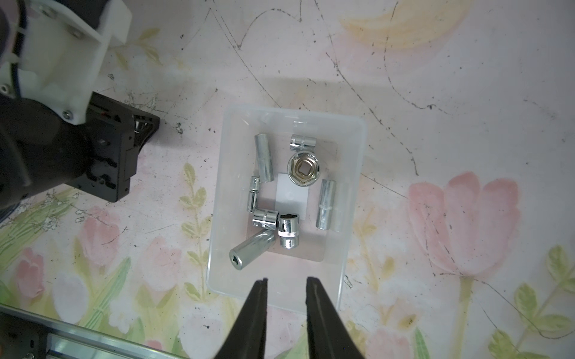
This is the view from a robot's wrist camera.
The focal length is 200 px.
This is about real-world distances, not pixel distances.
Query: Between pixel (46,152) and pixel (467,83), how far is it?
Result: 347 mm
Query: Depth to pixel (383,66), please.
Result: 208 mm
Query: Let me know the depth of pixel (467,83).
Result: 199 mm
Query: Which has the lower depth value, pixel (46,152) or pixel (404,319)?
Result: pixel (46,152)
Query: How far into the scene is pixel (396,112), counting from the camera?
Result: 209 mm
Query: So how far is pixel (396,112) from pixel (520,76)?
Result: 114 mm
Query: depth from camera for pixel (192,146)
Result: 242 mm
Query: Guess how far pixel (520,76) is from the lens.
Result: 192 mm
